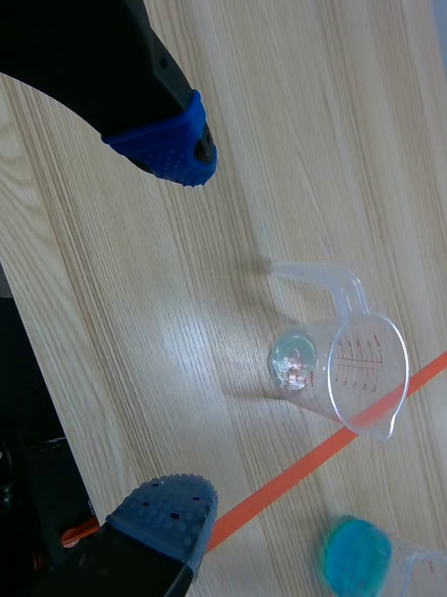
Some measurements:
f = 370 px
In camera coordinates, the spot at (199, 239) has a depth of 306 mm.
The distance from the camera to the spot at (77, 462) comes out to 253 mm.
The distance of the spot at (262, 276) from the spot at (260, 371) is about 86 mm.
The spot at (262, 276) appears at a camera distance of 337 mm.
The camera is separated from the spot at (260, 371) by 332 mm.
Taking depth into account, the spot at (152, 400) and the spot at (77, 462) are 66 mm apart.
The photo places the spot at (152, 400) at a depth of 281 mm.
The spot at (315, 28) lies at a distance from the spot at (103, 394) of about 415 mm.
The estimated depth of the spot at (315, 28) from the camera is 380 mm.
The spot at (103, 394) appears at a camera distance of 264 mm.
